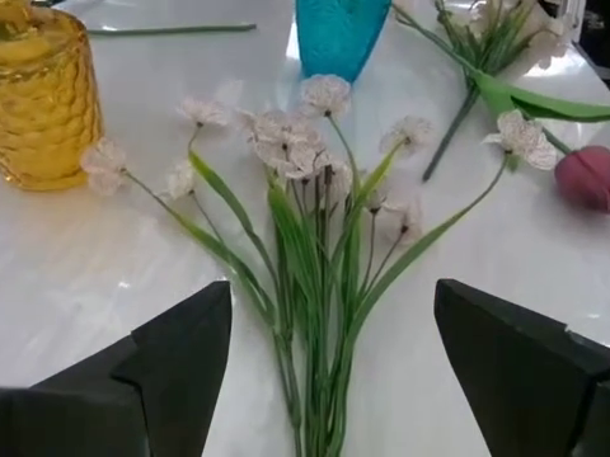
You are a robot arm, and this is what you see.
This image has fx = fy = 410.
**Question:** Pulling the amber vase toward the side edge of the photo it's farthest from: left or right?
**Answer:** Right

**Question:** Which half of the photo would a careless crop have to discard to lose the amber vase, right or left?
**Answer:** Left

